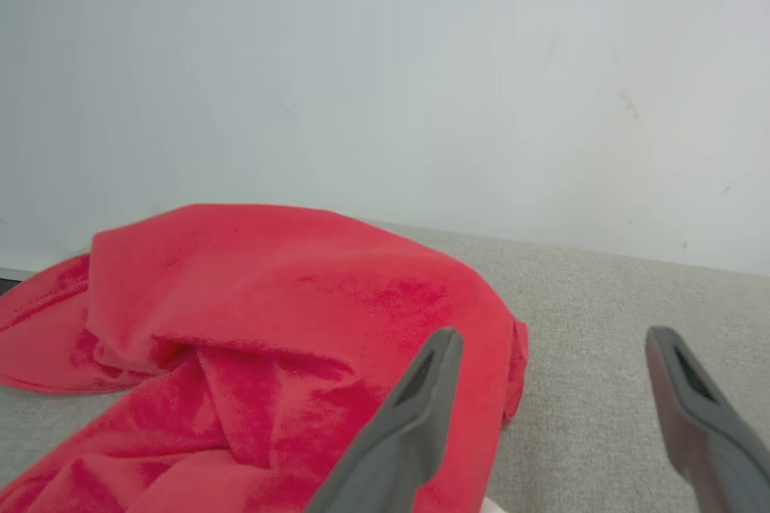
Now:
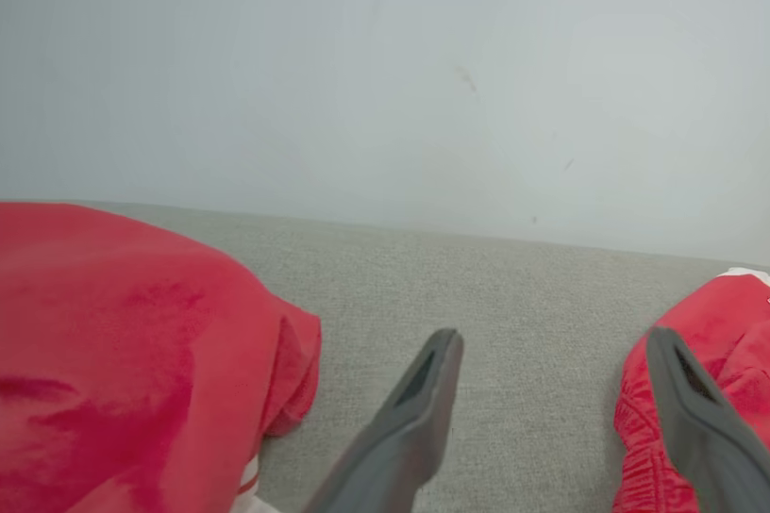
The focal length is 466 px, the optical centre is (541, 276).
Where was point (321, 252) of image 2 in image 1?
[504, 264]
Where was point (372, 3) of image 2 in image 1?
[544, 34]
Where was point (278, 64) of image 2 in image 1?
[458, 94]
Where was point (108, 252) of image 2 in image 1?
[364, 251]
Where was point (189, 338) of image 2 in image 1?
[431, 332]
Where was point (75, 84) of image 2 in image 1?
[294, 112]
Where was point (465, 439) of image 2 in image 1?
[664, 462]
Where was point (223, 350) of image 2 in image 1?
[466, 346]
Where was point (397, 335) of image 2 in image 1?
[584, 348]
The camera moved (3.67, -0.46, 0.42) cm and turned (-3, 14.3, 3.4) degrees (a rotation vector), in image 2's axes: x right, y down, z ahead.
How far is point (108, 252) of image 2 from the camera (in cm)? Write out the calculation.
In image 1: (364, 251)
Lens distortion: too large to triangulate
Estimated depth ≈ 15.6 cm
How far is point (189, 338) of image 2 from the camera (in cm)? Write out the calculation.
In image 1: (431, 332)
Lens distortion: small
Corrected for the turn = (431, 332) rotated by (3, -14.3, -3.4) degrees = (302, 322)
Disparity in x = 302 - 189 = 113 px
Pixels from centre = 302 - 541 = -239 px
Depth = (focal length * move right - pixels from centre * move ahead) / disparity = (466 * 3.67 - (-239) * 0.42) / 113 = (1710.22 - (-100.38)) / 113 = 1810.6 / 113 = 16.0 cm
